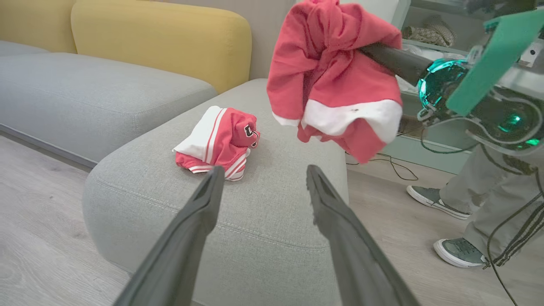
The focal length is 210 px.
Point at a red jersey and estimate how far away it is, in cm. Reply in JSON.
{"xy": [221, 140], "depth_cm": 37.8}
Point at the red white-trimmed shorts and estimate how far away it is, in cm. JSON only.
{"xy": [336, 84], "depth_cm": 20.7}
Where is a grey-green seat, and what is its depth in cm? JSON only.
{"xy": [254, 221], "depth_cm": 35.1}
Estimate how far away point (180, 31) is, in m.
1.066
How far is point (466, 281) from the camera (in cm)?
66.4
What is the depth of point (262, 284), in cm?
34.3
